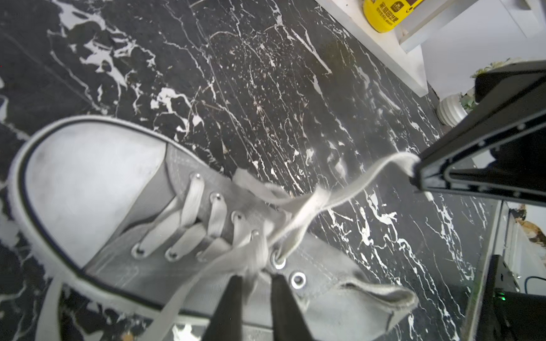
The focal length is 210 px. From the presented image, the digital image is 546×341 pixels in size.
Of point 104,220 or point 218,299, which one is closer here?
point 104,220

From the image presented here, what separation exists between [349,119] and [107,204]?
285 mm

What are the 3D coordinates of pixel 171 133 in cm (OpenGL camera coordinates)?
(-8.1, 2.7, -16.1)

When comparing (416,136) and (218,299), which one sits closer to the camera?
(218,299)

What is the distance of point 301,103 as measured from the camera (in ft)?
0.834

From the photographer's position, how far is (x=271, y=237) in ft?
0.409

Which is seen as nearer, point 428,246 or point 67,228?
point 67,228

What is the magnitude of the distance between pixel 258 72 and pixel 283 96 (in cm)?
3.7

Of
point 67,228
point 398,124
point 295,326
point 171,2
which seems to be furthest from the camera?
point 398,124

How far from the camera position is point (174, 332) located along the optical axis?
0.425 feet

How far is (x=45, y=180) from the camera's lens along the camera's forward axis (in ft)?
0.284

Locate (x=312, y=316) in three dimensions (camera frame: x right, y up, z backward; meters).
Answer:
(0.025, -0.089, -0.141)

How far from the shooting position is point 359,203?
26.0 centimetres

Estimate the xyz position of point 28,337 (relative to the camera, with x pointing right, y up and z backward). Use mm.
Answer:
(-120, -77, -97)

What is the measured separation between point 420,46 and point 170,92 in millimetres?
579

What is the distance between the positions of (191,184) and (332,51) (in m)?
0.305

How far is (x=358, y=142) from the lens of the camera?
0.967ft

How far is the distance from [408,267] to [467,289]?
0.144m

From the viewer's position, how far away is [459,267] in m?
0.340

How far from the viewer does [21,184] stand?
83mm

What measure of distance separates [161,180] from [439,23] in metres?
0.522

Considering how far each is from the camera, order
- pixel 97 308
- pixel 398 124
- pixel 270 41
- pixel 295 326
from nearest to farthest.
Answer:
pixel 295 326
pixel 97 308
pixel 270 41
pixel 398 124

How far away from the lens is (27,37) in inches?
4.99
